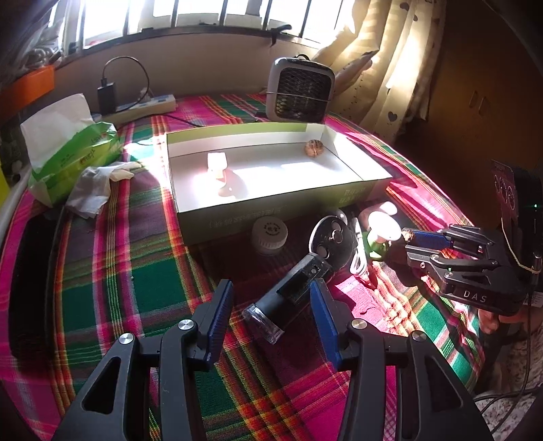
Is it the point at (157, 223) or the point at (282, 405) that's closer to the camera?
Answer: point at (282, 405)
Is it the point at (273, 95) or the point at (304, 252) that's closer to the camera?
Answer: point at (304, 252)
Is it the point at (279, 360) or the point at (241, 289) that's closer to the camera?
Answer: point at (279, 360)
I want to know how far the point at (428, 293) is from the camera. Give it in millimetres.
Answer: 160
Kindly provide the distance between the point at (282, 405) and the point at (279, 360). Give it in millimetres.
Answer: 31
